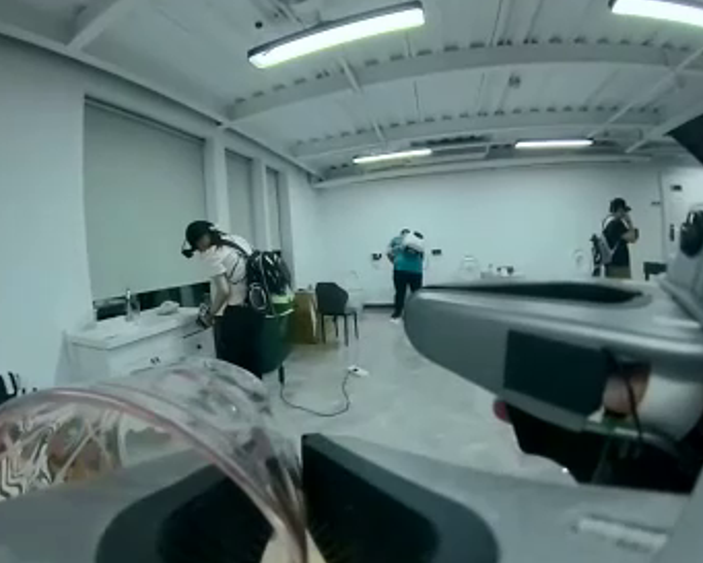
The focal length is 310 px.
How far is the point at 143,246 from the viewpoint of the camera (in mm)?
2166

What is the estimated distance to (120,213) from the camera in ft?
6.328

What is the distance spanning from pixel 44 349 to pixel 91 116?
1.729m

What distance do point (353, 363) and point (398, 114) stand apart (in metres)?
2.947

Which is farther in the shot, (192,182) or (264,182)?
(264,182)

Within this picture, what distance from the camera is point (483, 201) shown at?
4795 mm

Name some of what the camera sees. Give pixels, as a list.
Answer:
- clear glass (128,436)

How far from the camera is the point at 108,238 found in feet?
5.986

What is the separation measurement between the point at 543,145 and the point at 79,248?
528.3 centimetres

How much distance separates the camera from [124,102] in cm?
180.6

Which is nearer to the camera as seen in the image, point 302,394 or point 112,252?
point 112,252

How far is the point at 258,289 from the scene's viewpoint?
186.1 cm

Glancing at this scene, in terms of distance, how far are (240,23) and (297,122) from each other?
185.7 centimetres

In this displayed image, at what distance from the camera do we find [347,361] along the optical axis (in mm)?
3129

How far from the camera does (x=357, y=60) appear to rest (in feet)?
7.832

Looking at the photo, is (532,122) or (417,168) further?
(417,168)

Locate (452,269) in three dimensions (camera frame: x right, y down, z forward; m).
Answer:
(1.623, -0.194, 5.056)

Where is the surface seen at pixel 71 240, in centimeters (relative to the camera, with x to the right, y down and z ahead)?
(-173.7, -26.4, 144.7)
